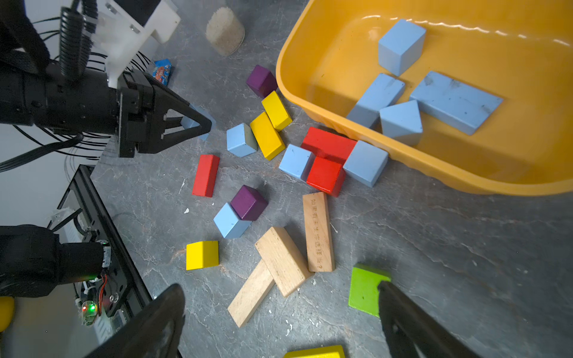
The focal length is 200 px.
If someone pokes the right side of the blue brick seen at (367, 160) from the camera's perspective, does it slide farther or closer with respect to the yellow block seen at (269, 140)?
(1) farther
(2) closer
(2)
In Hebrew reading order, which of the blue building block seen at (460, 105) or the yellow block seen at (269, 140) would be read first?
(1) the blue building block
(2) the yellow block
(1)
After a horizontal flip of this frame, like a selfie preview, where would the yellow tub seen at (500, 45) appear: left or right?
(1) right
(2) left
(2)
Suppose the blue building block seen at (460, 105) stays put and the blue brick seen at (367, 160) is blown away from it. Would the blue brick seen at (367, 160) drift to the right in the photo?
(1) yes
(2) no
(2)
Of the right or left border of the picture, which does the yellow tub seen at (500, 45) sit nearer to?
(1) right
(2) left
(1)
